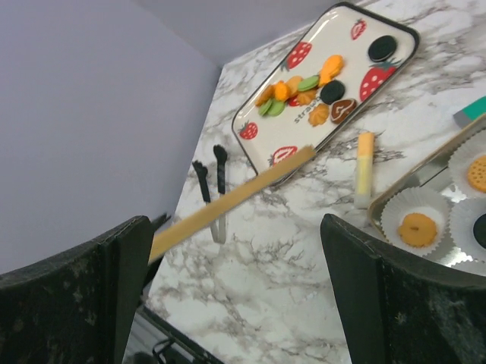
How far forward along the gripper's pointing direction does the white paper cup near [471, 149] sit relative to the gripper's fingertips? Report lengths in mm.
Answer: Roughly 170 mm.
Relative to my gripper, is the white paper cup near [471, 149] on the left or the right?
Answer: Right.
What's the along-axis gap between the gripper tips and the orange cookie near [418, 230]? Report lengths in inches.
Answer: Roughly 4.2 in.
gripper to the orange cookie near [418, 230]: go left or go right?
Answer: Right.
